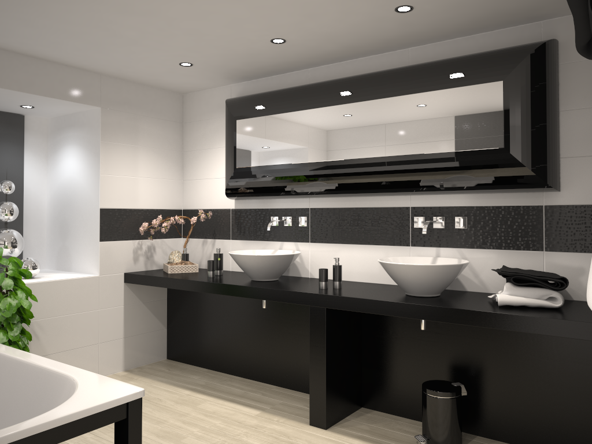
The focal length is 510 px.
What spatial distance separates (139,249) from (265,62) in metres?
1.99

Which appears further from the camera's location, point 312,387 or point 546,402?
point 312,387

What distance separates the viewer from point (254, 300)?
4.19m

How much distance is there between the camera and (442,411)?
9.56ft

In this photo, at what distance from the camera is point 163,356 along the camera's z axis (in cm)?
477

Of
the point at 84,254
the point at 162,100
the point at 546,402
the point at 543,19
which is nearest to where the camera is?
the point at 546,402

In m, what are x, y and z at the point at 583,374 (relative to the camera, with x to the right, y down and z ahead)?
(1.57, 0.92, 2.80)

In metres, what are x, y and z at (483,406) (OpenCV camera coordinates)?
(1.14, 1.22, 3.10)

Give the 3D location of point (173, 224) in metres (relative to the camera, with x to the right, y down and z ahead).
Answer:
(-1.17, 0.18, 4.89)

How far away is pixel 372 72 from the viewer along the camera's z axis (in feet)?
11.9

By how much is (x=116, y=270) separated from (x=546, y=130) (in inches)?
136

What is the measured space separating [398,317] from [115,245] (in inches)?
96.4

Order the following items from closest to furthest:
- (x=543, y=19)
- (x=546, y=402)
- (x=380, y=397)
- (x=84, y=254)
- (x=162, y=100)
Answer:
(x=546, y=402), (x=543, y=19), (x=380, y=397), (x=84, y=254), (x=162, y=100)

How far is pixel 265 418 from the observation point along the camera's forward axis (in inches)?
133

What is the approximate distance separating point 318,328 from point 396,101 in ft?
5.14

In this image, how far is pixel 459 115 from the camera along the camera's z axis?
3146 millimetres

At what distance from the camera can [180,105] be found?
4974 mm

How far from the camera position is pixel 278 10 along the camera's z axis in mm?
2970

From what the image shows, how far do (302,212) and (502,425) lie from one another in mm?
2039

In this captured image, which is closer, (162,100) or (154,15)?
(154,15)

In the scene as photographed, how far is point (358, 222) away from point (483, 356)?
127cm

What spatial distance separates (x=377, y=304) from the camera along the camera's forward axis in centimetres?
301

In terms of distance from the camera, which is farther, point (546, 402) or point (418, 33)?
point (418, 33)
